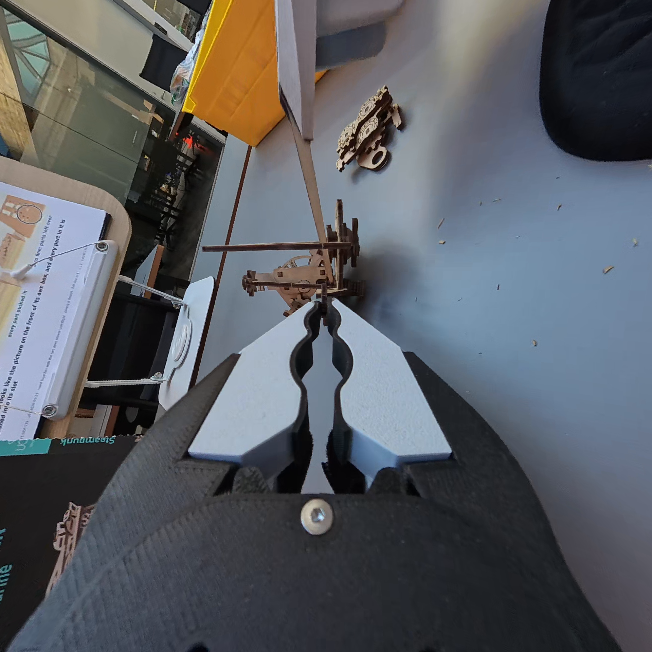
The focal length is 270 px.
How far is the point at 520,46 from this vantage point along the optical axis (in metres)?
0.140

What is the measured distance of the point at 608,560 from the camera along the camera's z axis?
3.22 inches

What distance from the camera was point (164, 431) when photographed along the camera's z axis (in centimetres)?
7.0

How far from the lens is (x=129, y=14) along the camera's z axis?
3.539 m

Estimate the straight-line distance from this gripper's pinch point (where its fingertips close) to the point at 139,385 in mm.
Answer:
1351

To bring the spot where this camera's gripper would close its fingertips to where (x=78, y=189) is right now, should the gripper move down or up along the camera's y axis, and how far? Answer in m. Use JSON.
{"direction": "up", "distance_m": 0.150}

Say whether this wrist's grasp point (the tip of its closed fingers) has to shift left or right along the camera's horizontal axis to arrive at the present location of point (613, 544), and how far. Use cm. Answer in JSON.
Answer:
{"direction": "right", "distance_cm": 8.7}

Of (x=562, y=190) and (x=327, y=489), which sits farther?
(x=327, y=489)

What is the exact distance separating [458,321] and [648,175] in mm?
78

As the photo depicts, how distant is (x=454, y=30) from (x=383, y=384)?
0.781 ft

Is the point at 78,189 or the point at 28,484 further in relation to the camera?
the point at 78,189

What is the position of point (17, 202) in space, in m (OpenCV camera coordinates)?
(-0.350, -0.140, 0.311)

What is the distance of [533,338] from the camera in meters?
0.108

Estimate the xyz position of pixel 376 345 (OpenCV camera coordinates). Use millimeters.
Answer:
(18, 7, 99)

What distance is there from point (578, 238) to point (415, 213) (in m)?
0.083

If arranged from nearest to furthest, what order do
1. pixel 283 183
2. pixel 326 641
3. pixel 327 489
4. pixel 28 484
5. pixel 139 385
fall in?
pixel 326 641
pixel 327 489
pixel 28 484
pixel 283 183
pixel 139 385

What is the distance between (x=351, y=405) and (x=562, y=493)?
0.082m

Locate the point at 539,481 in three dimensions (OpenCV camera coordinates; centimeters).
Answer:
(7.6, 5.5, 9.7)

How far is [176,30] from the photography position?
3.737 metres

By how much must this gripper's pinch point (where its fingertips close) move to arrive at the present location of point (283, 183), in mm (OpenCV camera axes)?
(-49, -153, 169)

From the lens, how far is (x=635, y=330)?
0.290 ft

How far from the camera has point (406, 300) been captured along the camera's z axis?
0.157 m

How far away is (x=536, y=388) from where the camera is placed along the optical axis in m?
0.104

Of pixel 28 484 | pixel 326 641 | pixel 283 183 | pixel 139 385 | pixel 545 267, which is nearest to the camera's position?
pixel 326 641

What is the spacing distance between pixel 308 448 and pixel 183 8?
641.6cm

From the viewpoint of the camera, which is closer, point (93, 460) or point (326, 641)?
point (326, 641)
